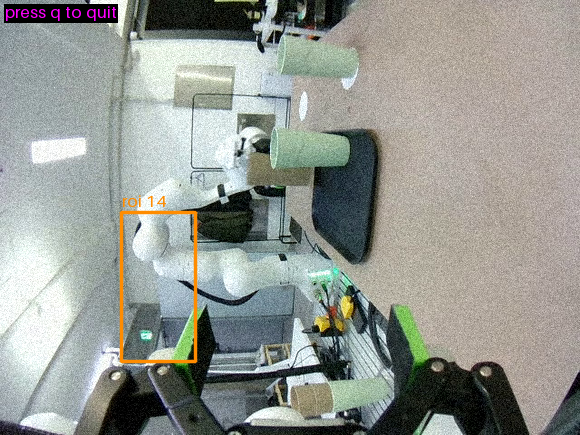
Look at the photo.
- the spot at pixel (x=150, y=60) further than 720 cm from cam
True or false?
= False
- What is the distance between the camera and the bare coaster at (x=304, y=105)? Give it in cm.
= 101
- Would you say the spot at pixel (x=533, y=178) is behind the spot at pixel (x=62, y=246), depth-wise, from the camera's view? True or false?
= False
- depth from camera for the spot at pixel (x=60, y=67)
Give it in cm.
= 201
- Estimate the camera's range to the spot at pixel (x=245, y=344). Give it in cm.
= 529
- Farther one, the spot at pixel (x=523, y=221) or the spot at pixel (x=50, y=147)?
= spot at pixel (x=50, y=147)
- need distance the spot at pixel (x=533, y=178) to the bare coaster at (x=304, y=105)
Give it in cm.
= 87
